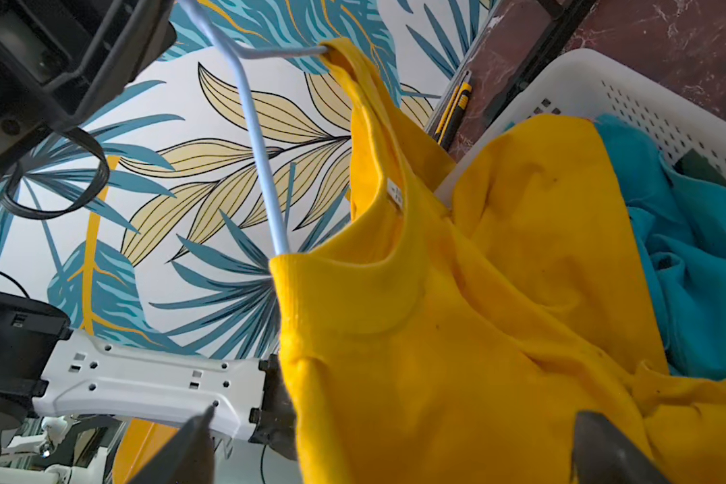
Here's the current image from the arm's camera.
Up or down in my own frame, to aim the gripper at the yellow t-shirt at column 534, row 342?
down
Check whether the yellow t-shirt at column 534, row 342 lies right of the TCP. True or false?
true
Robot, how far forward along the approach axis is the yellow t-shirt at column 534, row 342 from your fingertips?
10.8 centimetres
